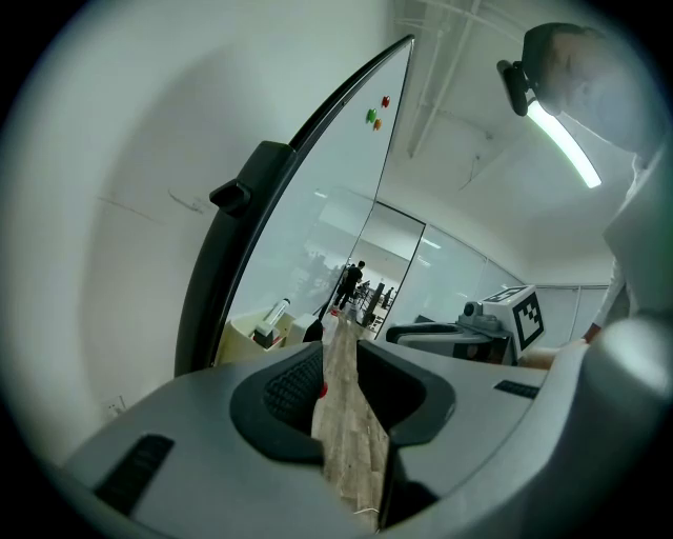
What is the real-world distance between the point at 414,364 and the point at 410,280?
2.483 meters

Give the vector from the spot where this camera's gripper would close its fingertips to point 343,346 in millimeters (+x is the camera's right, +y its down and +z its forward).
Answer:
(88, 1286, 2380)

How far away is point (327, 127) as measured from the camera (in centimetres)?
15.1

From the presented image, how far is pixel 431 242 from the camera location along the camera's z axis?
228.1 cm

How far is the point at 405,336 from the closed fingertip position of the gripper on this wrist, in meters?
0.080

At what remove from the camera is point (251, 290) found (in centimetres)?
17.2

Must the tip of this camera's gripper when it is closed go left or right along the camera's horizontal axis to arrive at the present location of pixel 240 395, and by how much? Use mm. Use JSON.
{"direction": "left", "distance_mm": 43}

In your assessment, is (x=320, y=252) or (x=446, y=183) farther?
(x=446, y=183)

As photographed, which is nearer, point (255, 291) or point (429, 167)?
point (255, 291)

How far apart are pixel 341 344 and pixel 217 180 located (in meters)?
2.710

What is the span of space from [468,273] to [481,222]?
3.176ft

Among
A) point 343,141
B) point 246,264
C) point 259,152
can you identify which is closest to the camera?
point 259,152

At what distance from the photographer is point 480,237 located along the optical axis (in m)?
2.195

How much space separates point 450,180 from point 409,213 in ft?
3.834

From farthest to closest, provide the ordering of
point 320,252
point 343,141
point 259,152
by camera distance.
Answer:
1. point 320,252
2. point 343,141
3. point 259,152

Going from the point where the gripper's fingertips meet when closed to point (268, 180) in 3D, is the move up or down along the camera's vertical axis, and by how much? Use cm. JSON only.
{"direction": "up", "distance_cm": 12.0}

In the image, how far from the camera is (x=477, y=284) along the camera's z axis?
212.7cm

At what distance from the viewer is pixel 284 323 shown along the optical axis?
0.244 meters

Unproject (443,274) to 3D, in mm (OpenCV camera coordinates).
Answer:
(1649, 116, 2220)

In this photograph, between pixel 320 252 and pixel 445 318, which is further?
pixel 445 318

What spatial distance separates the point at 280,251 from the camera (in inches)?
7.86

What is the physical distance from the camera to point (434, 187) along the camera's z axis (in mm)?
2349

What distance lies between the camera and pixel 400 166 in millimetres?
2456

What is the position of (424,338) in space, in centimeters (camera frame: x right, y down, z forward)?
(8.8, 7.2, 14.1)

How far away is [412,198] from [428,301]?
1702mm

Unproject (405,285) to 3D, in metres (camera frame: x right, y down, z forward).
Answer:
(1.028, 0.288, 2.296)

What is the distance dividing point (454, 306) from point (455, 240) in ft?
3.504
